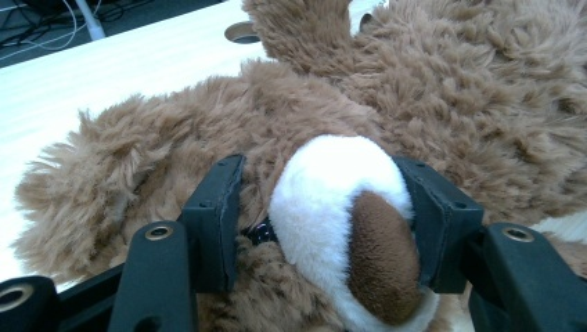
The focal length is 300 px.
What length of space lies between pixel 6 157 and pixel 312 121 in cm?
23.5

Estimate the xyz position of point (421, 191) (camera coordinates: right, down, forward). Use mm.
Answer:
(34, 7, 80)

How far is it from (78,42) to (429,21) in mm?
1884

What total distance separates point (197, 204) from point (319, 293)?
0.129ft

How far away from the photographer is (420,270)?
0.256 feet

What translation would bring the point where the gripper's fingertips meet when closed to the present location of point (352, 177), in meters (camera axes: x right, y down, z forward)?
(0.006, -0.004, -0.031)

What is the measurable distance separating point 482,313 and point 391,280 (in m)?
0.020

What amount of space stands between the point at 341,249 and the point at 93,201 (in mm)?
74

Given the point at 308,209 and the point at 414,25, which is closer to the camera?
the point at 308,209

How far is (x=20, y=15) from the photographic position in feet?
5.455

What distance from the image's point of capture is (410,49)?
132 mm

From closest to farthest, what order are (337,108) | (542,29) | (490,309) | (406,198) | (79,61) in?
(490,309)
(406,198)
(337,108)
(542,29)
(79,61)

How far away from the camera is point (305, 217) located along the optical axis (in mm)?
81

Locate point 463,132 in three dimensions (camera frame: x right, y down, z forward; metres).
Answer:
(0.071, -0.014, 0.125)

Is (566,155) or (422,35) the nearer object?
(566,155)

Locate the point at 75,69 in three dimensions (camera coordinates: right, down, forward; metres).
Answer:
(-0.204, -0.090, 0.279)

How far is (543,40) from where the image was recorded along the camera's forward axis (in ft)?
0.421

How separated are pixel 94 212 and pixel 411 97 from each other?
12.8cm

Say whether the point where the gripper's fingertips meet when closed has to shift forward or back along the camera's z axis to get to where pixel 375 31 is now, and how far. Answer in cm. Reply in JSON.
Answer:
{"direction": "forward", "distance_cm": 2.7}

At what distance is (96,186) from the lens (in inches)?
3.51

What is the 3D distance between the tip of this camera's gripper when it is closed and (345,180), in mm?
33

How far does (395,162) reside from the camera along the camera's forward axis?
94mm

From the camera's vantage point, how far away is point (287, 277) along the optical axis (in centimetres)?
8.1

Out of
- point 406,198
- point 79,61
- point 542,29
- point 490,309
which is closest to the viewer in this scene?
point 490,309

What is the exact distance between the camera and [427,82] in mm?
132

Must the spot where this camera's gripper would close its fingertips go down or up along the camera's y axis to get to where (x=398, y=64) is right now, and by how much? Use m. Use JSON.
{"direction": "up", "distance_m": 0.052}

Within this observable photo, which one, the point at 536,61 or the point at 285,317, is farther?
the point at 536,61
